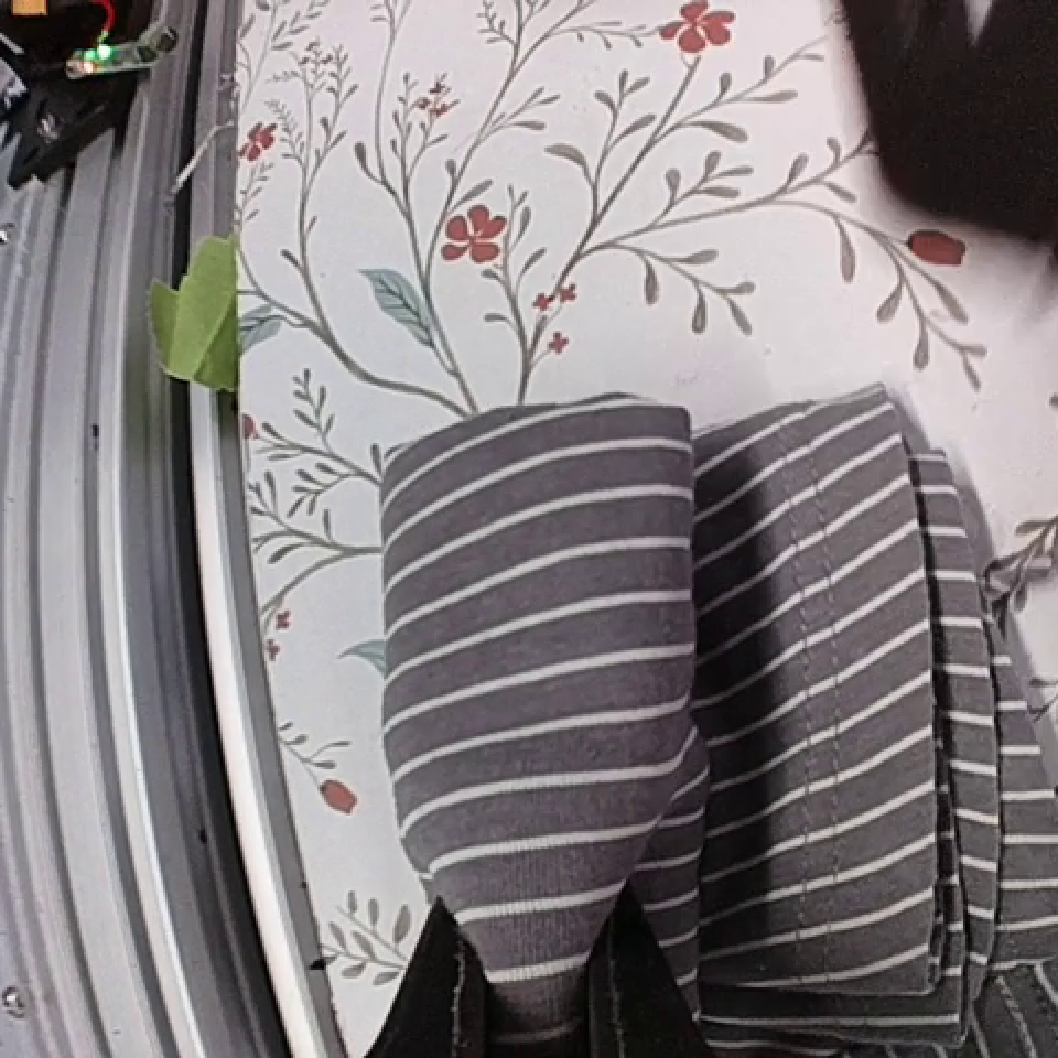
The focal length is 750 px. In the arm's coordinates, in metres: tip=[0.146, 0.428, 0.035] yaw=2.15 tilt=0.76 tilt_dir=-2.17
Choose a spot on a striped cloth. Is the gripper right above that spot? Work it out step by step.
Striped cloth: pixel (688, 638)
Spot straight below the gripper: (538, 908)
Error right in the image ~ 0.023 m
Error up in the image ~ 0.035 m
Image right, in the arm's axes = (cos(yaw), sin(yaw)) = (cos(2.15), sin(2.15)) = (-0.547, 0.837)
Image up, in the arm's axes = (-sin(yaw), cos(yaw)) = (-0.837, -0.547)
Move = error right * image right + error up * image up = 0.023 * (-0.547, 0.837) + 0.035 * (-0.837, -0.547) = (-0.042, 0.000) m
Target = tip + move = (0.146, 0.428) + (-0.042, 0.000) = (0.104, 0.428) m
Distance to move = sqrt((-0.042)**2 + 0.000**2) = 0.042 m
Lined up (within 0.02 m)? 0.042 >= 0.02, so no
